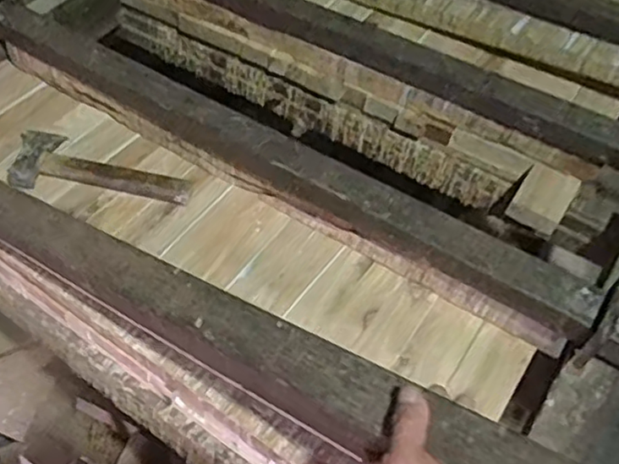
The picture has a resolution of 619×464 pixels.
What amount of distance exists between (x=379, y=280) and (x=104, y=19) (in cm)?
88.1

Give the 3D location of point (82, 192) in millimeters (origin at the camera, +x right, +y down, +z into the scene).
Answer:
(-348, -60, 913)

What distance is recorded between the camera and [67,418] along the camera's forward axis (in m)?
1.255

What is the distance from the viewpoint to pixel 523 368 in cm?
82.8

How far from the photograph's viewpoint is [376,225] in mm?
845

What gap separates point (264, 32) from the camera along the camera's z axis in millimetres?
1177

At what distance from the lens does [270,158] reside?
880 mm

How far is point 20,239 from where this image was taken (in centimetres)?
70.5

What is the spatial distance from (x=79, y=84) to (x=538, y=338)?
79.3 centimetres

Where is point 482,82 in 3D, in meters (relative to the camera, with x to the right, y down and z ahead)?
(0.251, -0.225, 1.034)

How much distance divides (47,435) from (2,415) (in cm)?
10.8

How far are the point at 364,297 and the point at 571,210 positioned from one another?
0.412 m

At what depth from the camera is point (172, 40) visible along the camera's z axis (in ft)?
4.267

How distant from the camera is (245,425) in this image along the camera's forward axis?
0.683m

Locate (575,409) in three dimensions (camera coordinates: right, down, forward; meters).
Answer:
(0.282, 0.197, 0.742)

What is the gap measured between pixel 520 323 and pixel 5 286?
69.3cm

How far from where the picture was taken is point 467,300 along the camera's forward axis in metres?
0.847
